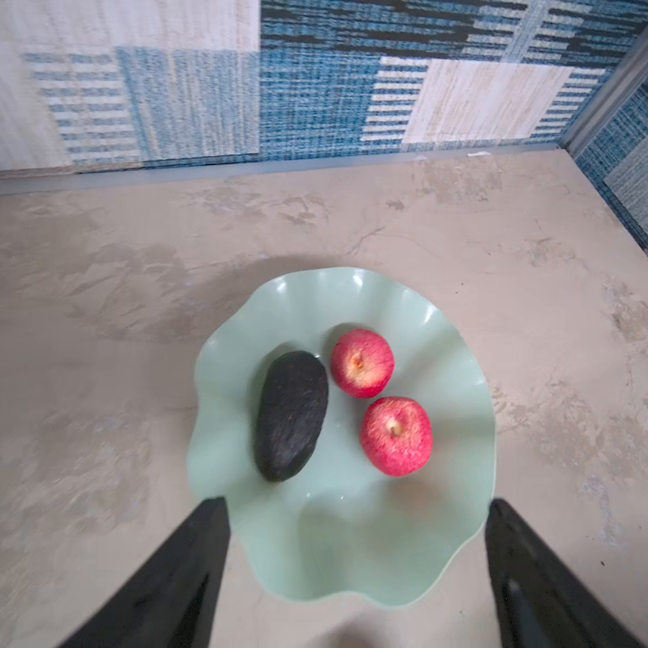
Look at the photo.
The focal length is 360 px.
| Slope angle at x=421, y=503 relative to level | 54 degrees |
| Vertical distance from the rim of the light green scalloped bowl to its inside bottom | 6.1 cm |
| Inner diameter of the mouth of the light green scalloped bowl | 21.0 cm |
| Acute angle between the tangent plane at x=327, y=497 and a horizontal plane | 4 degrees |
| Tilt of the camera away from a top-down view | 29 degrees |
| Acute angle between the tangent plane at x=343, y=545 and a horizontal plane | 56 degrees |
